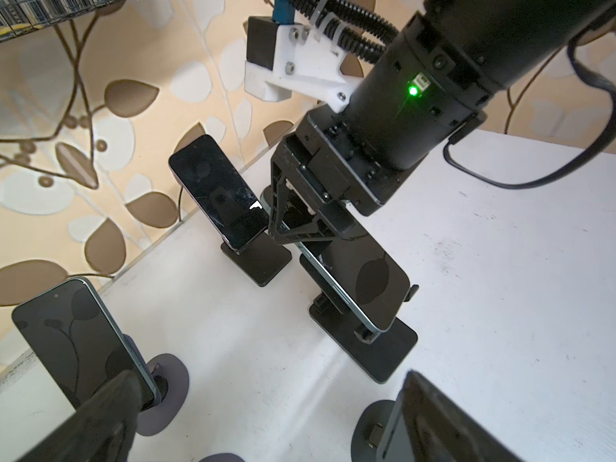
Q: How much left-right adjustment before the fingers are lined up with the phone seen at (65, 324)?
Options: left by 19.4 centimetres | right by 19.4 centimetres
A: left by 19.4 centimetres
Q: to reach the black stand seen at (381, 356) do the jaws go right?
Options: No | Yes
A: Yes
Q: Range to the phone seen at (65, 324)?
Options: 16.3 centimetres | 25.1 centimetres
A: 25.1 centimetres
Q: How far in front of the tool tip does the black stand seen at (381, 356) sit along the gripper's pointing direction, ignoring sideways offset?
Options: 8.0 centimetres | 4.3 centimetres | 14.7 centimetres
A: 14.7 centimetres
